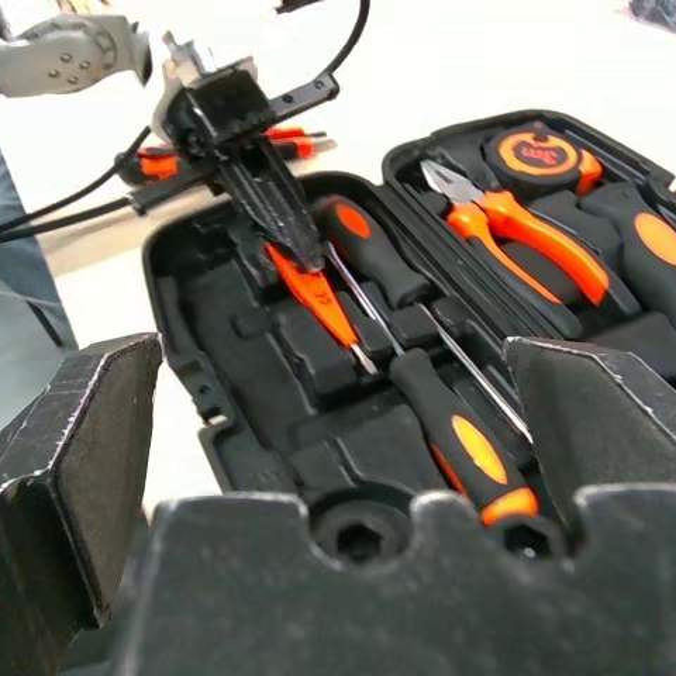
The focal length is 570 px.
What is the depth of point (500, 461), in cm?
21.4
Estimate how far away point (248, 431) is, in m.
0.230
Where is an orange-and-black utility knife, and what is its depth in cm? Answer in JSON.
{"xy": [480, 217], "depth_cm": 30.0}
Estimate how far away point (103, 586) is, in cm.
6.6
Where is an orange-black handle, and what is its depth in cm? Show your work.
Pixel: (471, 458)
Endpoints: (435, 457), (482, 424)
Span in pixels = sqrt((482 - 435)^2 + (457 - 424)^2) = 57 px
Real span ≈ 2.3 cm
Depth = focal length * real span / span in pixels = 570 * 2.3 / 57 = 23.0 cm
